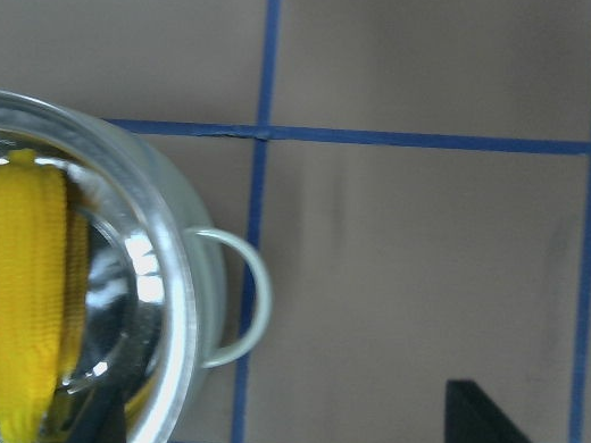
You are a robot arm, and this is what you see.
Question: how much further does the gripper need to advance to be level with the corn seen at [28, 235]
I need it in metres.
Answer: Approx. 0.145 metres.

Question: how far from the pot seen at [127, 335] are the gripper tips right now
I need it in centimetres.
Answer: Around 19.5 centimetres, I'd say.

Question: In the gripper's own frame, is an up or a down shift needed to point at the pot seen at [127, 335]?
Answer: The gripper should go down.

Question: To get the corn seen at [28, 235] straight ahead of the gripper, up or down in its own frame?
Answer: You'd move up.

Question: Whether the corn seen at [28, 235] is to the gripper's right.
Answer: No

